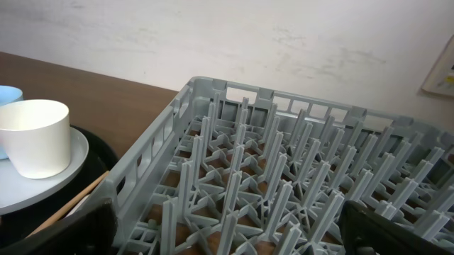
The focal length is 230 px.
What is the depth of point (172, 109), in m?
0.323
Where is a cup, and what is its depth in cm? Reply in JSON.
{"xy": [35, 138], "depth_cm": 25.3}
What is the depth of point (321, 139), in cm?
44.9
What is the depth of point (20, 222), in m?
0.247
